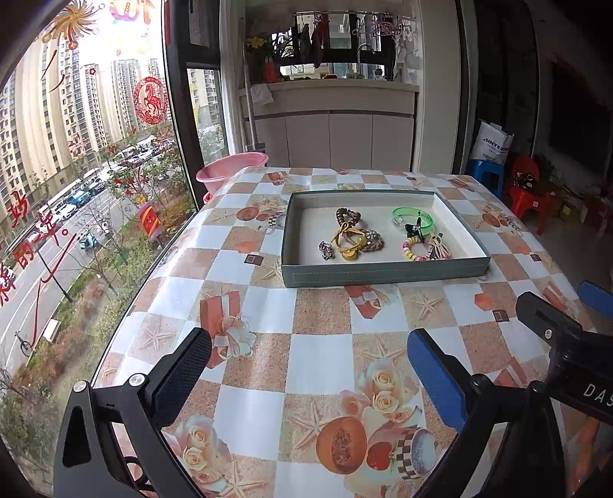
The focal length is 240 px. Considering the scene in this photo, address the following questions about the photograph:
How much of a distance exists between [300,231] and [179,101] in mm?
1128

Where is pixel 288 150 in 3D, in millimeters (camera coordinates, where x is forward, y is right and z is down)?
(1511, -142, -773)

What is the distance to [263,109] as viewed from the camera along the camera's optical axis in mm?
1306

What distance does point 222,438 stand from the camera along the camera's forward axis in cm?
15.4

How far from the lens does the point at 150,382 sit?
6.2 cm

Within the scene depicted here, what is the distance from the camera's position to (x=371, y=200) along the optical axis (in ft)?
1.423

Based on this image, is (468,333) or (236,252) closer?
(468,333)

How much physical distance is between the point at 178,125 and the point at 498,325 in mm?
1429

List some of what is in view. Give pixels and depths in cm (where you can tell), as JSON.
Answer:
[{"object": "pink basin", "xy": [231, 172]}, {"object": "beaded pastel bracelet", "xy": [415, 249]}, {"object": "grey-green shallow tray", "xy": [383, 273], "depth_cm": 27.6}, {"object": "checkered floral oilcloth", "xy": [325, 356], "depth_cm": 22.0}, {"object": "green bangle", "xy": [412, 217]}, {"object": "brown coiled bracelet", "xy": [346, 216]}]

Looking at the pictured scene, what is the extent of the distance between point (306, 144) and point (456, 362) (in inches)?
64.48

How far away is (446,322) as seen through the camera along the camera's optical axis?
234 millimetres

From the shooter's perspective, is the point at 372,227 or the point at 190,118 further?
the point at 190,118

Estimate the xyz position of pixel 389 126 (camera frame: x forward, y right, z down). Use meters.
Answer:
(1.322, 0.534, -0.904)

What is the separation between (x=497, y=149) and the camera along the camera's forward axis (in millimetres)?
1123

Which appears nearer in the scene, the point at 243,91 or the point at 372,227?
the point at 372,227

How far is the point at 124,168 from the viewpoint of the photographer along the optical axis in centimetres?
67.5

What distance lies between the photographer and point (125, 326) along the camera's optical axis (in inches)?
9.23

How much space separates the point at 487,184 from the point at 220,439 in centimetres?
205.8
